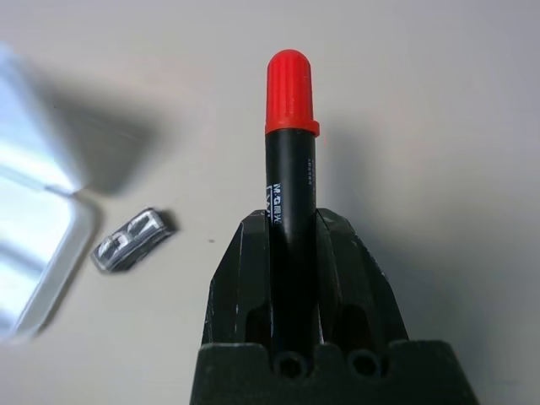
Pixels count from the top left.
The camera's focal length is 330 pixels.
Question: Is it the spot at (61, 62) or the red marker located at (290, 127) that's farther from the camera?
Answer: spot at (61, 62)

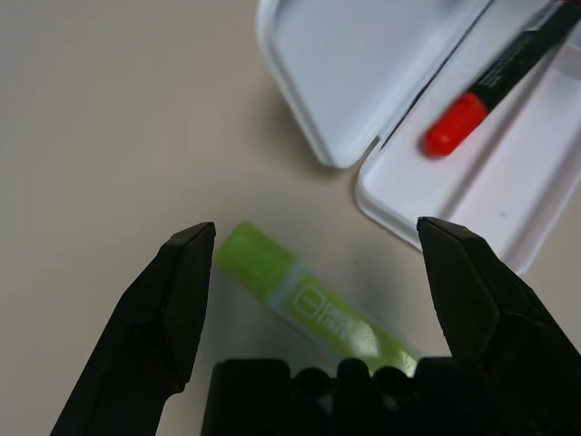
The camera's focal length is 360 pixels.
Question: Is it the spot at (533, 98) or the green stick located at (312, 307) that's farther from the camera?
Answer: spot at (533, 98)

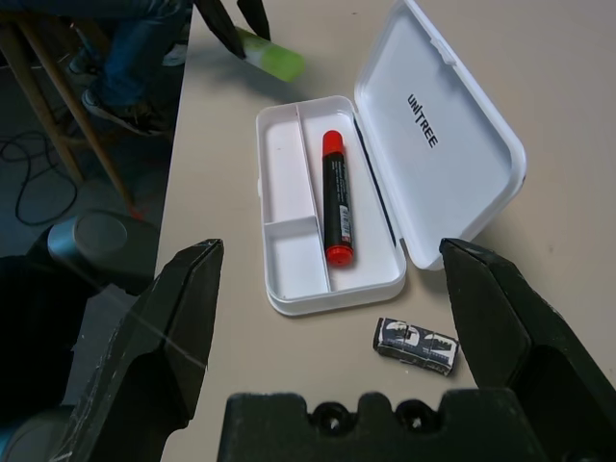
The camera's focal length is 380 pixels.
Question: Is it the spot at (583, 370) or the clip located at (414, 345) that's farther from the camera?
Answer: clip located at (414, 345)

